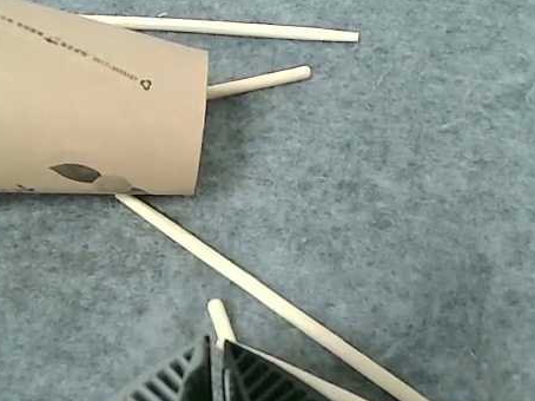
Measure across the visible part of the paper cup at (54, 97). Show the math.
Real size ≈ 4.7 cm
Edges: (54, 11), (54, 191)
Size in pixels = 191 - 11 = 180 px
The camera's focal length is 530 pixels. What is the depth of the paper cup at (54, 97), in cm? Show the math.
Distance = focal length · real size / size in pixels = 530 · 4.7 / 180 = 13.8 cm
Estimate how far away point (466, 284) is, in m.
0.171
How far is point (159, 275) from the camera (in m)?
0.164
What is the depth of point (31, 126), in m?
0.137
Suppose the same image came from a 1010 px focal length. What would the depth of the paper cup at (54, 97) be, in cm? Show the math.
Distance = focal length · real size / size in pixels = 1010 · 4.7 / 180 = 26.4 cm
